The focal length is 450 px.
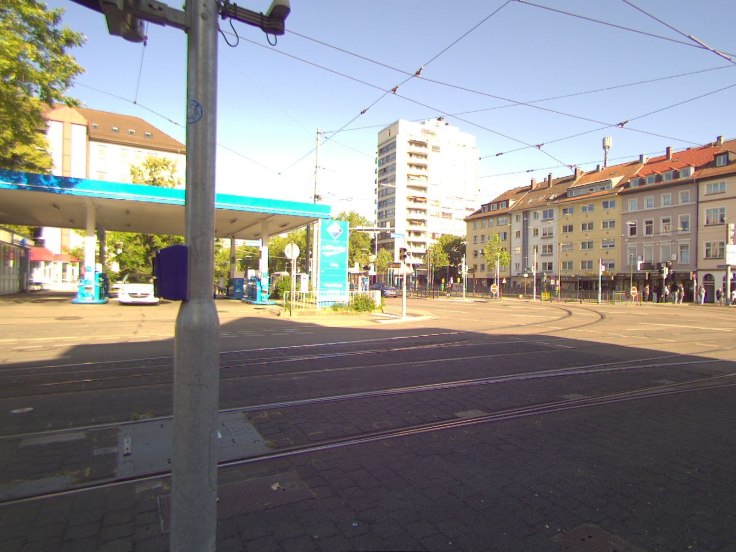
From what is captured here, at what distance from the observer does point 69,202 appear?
22952 mm

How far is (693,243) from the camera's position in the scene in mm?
52645

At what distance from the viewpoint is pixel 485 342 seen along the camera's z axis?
32.6 feet

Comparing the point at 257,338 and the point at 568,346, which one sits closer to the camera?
the point at 568,346

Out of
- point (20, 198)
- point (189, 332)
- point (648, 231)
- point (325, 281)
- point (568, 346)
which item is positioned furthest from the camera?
point (648, 231)

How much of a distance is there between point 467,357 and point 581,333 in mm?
5656

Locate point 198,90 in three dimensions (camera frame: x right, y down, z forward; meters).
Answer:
(-0.59, -0.62, 1.63)

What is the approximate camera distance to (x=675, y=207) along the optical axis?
54817mm

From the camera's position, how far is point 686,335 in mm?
11484

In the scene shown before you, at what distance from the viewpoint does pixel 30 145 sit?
46.4 meters

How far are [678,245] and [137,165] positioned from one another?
65230 mm

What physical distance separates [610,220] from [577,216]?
5.52m

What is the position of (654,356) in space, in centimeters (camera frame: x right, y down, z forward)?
(541, 146, 825)

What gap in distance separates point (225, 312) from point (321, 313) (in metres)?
3.79

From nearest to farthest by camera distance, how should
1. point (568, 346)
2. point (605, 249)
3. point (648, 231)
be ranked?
1. point (568, 346)
2. point (648, 231)
3. point (605, 249)

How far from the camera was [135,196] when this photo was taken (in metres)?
20.3

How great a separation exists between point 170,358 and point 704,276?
208 ft

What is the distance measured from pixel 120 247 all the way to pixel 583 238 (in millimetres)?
60466

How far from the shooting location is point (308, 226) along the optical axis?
34.2 meters

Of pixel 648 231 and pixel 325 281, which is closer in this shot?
pixel 325 281

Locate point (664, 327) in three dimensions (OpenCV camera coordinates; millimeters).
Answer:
(9314, 1546, 13658)

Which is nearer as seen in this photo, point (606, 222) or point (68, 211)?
point (68, 211)

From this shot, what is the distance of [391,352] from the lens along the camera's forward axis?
8.33m
